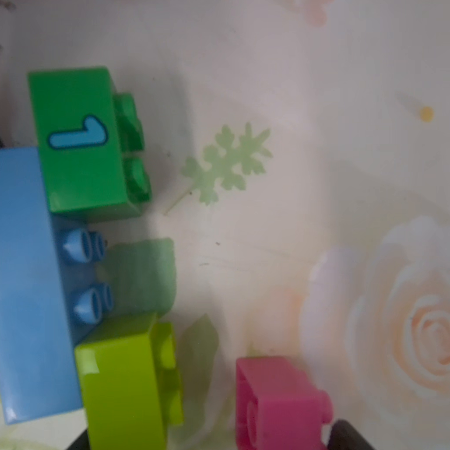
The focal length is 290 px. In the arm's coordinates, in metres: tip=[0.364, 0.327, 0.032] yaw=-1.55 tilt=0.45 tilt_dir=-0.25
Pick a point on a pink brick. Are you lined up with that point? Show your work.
Pink brick: at (283, 413)
Where the gripper would land: (213, 400)
Gap right in the image ≈ 0.016 m
Gap up in the image ≈ 0.012 m (measured in the arm's xy plane; from this camera angle, the point appears below the landing spot)
Image right, in the arm's axes = (cos(yaw), sin(yaw)) = (cos(-1.55), sin(-1.55)) = (0.021, -1.000)
Image up, in the arm's axes = (-sin(yaw), cos(yaw)) = (1.000, 0.021)
Move = gap right × image right + gap up × image up = 0.016 × (0.021, -1.000) + 0.012 × (1.000, 0.021) = (0.012, -0.016) m
New position = tip + move = (0.364, 0.327) + (0.012, -0.016) = (0.376, 0.311) m
Distance to move = √(0.012² + (-0.016)²) = 0.02000 m
Lined up (within 0.02 m)? 0.02000 ≥ 0.02, so no
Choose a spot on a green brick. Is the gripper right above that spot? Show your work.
Green brick: at (96, 178)
Where the gripper would land: (213, 400)
Gap right in the image ≈ -0.035 m
Gap up in the image ≈ 0.072 m
Image right, in the arm's axes = (cos(yaw), sin(yaw)) = (cos(-1.55), sin(-1.55)) = (0.021, -1.000)
Image up, in the arm's axes = (-sin(yaw), cos(yaw)) = (1.000, 0.021)
Move = gap right × image right + gap up × image up = -0.035 × (0.021, -1.000) + 0.072 × (1.000, 0.021) = (0.071, 0.037) m
New position = tip + move = (0.364, 0.327) + (0.071, 0.037) = (0.435, 0.364) m
Distance to move = √(0.071² + 0.037²) = 0.080 m
Lined up (within 0.02 m)? 0.080 ≥ 0.02, so no
